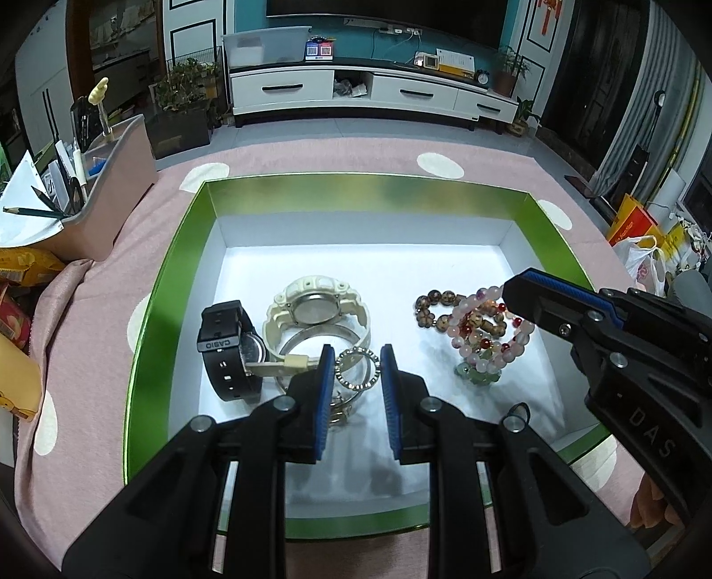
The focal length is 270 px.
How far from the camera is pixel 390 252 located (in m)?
0.238

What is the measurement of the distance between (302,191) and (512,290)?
0.153 metres

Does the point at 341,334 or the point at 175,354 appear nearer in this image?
the point at 175,354

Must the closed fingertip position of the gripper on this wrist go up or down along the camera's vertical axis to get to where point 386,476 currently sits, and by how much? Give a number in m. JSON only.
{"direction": "down", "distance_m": 0.081}

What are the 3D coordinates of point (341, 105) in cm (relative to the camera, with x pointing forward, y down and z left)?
(143.1, -108.2, 8.8)

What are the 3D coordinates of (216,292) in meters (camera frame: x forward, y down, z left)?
(0.196, 0.008, 0.110)

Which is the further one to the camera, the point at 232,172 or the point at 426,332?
the point at 232,172

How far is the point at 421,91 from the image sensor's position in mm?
1413

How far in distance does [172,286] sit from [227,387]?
0.067 meters

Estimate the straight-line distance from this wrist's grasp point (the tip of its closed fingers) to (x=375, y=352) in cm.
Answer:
5.5

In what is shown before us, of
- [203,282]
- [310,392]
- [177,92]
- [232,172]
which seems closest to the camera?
[310,392]

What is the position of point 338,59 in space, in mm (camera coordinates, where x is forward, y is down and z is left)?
(1313, -1415, 108)

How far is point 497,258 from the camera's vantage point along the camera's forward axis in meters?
0.248

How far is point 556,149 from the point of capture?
6.220 ft

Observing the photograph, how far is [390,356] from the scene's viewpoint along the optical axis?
4.40 inches

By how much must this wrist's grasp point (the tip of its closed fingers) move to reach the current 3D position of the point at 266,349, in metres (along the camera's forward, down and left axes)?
(0.019, 0.005, 0.051)

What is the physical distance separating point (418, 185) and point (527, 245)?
0.388 feet

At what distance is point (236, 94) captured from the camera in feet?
3.928

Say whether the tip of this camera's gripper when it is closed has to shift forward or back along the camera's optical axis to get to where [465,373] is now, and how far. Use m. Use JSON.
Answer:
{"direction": "forward", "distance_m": 0.039}

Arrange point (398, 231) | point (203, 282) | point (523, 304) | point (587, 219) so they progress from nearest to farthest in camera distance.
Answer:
1. point (523, 304)
2. point (203, 282)
3. point (398, 231)
4. point (587, 219)

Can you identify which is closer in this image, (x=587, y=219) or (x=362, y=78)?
(x=587, y=219)

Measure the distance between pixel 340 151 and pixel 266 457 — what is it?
36.6 cm

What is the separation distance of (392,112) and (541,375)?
182.5cm

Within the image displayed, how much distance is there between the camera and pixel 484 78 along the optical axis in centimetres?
147.0

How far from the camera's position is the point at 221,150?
1.214 m

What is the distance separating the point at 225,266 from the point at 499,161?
45.6 cm

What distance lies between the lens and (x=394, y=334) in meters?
0.192
